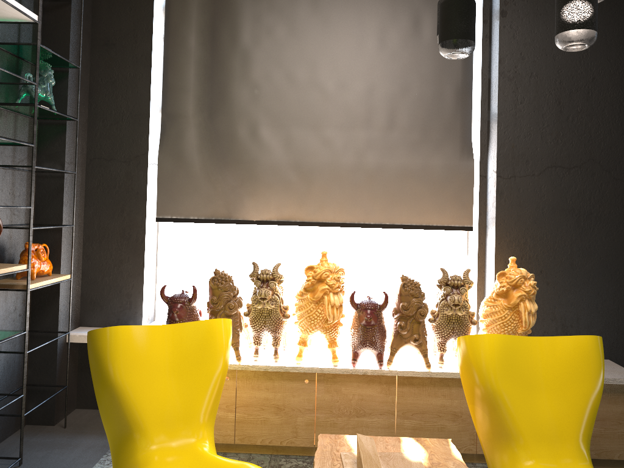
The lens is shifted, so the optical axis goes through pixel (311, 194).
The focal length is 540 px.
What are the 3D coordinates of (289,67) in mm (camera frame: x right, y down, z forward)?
(-158, -883, 3730)

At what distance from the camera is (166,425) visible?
231 centimetres

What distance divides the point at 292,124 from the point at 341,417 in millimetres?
1895

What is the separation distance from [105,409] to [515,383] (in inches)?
69.2

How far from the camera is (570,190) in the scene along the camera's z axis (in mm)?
3440

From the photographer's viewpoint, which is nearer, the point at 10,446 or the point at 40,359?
the point at 10,446

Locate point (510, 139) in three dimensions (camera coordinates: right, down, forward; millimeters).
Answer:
(1273, -354, 3459)

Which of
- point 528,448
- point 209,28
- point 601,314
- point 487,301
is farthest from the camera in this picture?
point 209,28

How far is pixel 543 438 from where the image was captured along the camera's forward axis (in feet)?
7.45

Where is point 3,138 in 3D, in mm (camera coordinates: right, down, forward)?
(-1517, -277, 2655)

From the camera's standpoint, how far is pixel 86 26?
3701 millimetres

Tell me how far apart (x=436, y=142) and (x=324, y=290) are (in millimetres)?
1388

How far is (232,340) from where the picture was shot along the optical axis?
3059 millimetres

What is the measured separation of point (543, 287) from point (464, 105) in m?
1.31

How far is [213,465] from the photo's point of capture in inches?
84.6

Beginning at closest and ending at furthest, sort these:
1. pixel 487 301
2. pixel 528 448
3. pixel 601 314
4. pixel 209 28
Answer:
1. pixel 528 448
2. pixel 487 301
3. pixel 601 314
4. pixel 209 28

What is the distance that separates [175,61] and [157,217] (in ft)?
3.59

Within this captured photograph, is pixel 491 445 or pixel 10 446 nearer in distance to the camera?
pixel 491 445

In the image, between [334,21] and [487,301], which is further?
[334,21]

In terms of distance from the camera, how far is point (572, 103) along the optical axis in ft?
11.3

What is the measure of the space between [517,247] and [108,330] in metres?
2.47

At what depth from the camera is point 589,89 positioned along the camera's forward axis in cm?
345

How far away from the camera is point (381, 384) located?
305cm
